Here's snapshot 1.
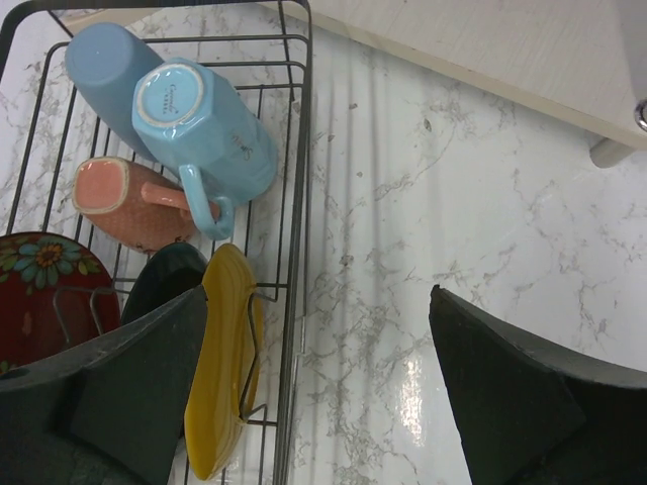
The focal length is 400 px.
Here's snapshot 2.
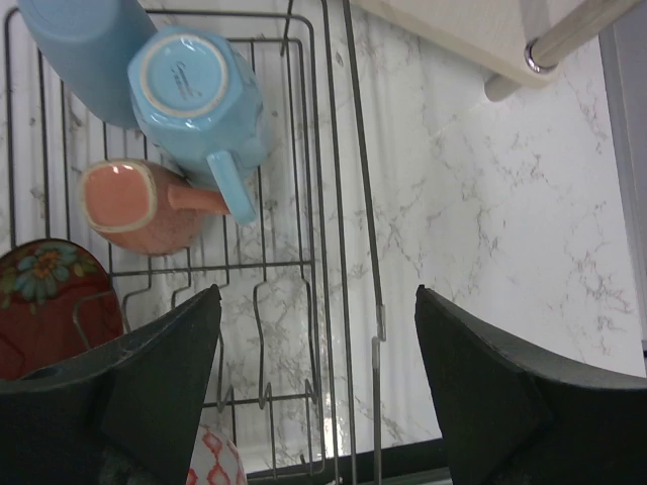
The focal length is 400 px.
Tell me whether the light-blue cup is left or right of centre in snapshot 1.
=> Left
